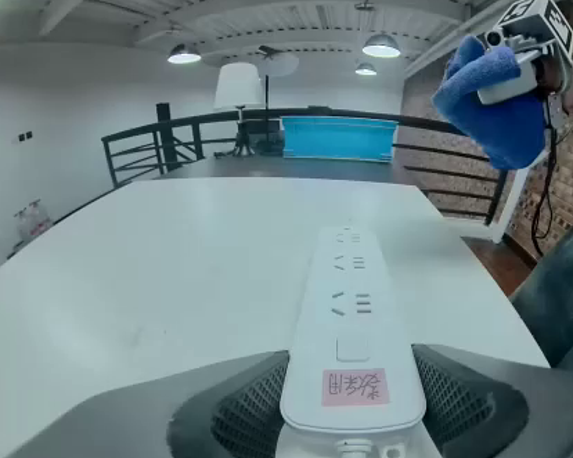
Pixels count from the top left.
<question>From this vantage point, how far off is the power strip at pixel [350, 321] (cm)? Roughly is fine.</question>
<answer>approximately 11 centimetres</answer>
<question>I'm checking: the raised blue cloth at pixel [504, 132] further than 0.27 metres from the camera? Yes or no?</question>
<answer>no</answer>
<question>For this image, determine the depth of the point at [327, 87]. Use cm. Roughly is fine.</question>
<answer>approximately 437 centimetres</answer>
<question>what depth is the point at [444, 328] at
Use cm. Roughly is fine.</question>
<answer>approximately 11 centimetres</answer>
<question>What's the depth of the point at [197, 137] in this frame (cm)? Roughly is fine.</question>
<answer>approximately 185 centimetres</answer>
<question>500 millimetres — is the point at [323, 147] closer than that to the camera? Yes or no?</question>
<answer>no</answer>
